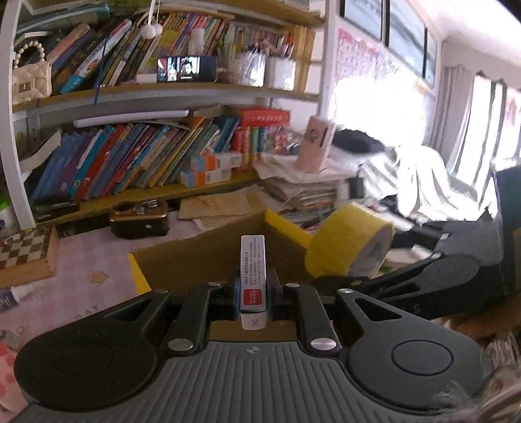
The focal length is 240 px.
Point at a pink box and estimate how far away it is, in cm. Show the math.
Pixel: (314, 146)
Edges: (301, 141), (329, 150)
Apparent size = sqrt((329 - 301)^2 + (150 - 141)^2) = 29 px
Physical size ≈ 8.6 cm
Distance = focal length * physical size / apparent size = 240 * 8.6 / 29 = 71.2 cm
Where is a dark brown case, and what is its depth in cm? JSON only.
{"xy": [140, 219], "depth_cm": 48.0}
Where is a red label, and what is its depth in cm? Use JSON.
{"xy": [252, 297], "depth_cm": 11.7}
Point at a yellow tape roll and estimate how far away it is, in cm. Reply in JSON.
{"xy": [348, 245], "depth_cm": 18.4}
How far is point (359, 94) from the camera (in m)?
1.326
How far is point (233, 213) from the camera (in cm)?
61.8
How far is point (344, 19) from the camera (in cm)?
98.8
